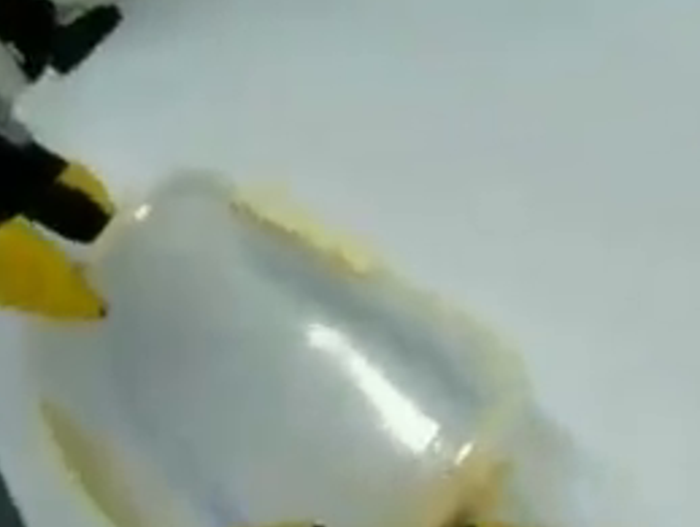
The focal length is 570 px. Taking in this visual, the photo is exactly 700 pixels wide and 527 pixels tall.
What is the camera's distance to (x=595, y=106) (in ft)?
0.82

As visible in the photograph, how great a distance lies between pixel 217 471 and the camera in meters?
0.23

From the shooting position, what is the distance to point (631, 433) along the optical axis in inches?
6.89

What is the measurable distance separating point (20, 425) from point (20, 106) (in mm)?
458

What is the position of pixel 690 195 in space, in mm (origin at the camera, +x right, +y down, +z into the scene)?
(141, -28, 207)

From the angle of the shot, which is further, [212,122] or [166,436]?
[212,122]

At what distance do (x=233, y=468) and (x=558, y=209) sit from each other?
0.18 meters

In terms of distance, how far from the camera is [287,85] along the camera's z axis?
35.9 centimetres

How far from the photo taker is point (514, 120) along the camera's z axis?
0.875 feet

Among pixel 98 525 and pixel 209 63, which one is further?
pixel 209 63

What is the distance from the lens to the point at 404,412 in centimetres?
21.3

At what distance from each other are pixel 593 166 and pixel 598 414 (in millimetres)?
112

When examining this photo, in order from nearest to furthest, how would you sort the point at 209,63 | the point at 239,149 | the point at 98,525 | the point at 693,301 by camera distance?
the point at 693,301 < the point at 98,525 < the point at 239,149 < the point at 209,63

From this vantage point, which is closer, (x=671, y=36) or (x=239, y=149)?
(x=671, y=36)

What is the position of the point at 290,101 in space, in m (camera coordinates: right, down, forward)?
(-0.038, -0.101, 0.348)

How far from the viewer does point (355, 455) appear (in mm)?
212

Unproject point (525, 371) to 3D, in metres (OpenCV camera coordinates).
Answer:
(0.065, 0.040, 0.203)

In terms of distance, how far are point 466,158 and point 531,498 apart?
15.9 centimetres

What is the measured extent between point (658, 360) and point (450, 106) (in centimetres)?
16.9

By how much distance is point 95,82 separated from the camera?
0.51 meters

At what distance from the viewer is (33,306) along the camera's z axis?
0.17 metres

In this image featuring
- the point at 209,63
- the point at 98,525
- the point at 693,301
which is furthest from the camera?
the point at 209,63

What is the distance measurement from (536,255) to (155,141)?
0.943 ft
